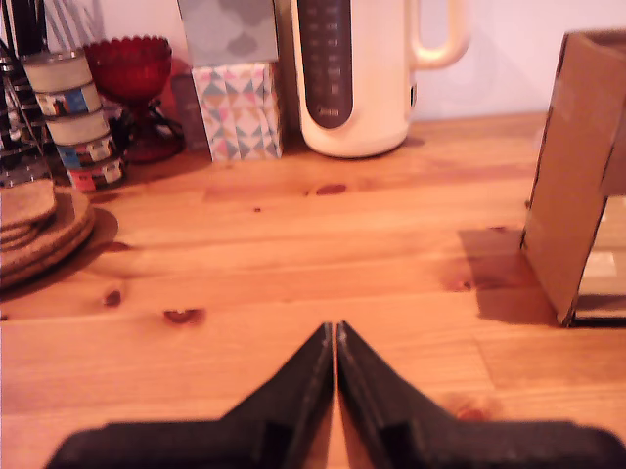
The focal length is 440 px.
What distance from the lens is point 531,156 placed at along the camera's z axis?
1.745 ft

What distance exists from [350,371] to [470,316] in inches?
9.60

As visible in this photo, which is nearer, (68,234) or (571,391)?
(571,391)

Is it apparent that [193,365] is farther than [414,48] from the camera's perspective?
No

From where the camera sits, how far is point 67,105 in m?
0.483

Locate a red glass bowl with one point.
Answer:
[129, 65]

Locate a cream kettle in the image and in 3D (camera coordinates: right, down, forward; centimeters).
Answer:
[357,72], at (4.7, -18.7, 50.0)

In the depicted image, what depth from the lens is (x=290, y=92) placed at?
25.57 inches

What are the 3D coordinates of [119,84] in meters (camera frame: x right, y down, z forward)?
(-0.241, -0.190, 0.547)

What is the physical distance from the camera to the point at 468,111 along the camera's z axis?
2.281ft

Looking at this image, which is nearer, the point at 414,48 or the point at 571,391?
the point at 571,391

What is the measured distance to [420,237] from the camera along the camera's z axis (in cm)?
40.7

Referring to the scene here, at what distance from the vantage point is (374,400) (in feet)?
0.273

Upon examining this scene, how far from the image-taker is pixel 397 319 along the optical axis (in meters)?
0.320

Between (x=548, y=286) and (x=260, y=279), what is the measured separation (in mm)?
222

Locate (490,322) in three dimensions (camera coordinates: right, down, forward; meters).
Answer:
(0.122, 0.059, 0.309)

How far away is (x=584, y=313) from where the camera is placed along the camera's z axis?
29.5 centimetres

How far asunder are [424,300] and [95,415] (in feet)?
0.768

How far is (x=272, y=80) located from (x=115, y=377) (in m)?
0.395

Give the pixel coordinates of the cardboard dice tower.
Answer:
[577,180]
